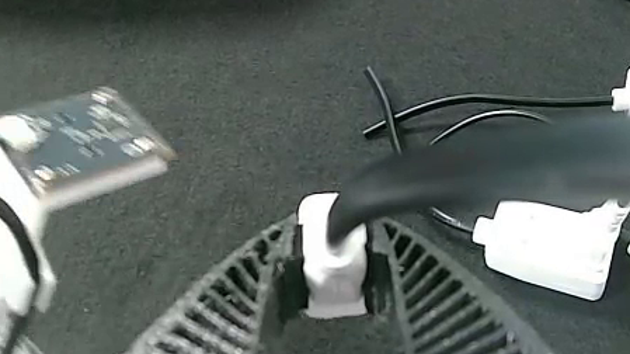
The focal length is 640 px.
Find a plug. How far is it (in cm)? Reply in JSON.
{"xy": [327, 264], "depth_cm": 11.6}
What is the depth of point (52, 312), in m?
0.297
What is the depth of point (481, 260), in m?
0.268
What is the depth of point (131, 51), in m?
0.429
